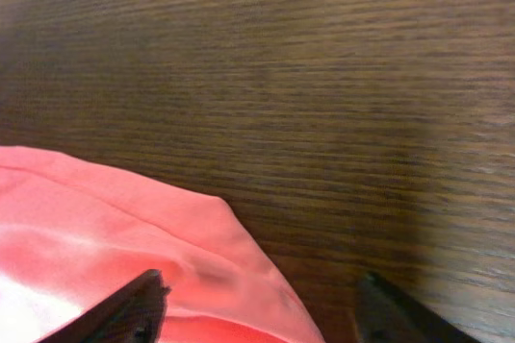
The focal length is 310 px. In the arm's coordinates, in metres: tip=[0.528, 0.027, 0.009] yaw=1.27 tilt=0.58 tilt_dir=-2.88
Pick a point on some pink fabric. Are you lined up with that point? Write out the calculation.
Pink fabric: at (68, 224)
Where the gripper would land: (266, 280)
Offset right in the image ≈ -0.080 m
Offset up in the image ≈ 0.015 m
Image right, in the arm's axes = (cos(yaw), sin(yaw)) = (cos(1.27), sin(1.27)) = (0.296, 0.955)
Image up, in the arm's axes = (-sin(yaw), cos(yaw)) = (-0.955, 0.296)
Move = offset right × image right + offset up × image up = -0.080 × (0.296, 0.955) + 0.015 × (-0.955, 0.296) = (-0.038, -0.072) m
New position = tip + move = (0.528, 0.027) + (-0.038, -0.072) = (0.490, -0.045) m
Distance to move = √((-0.038)² + (-0.072)²) = 0.081 m
Lined up (within 0.02 m)? 0.081 ≥ 0.02, so no
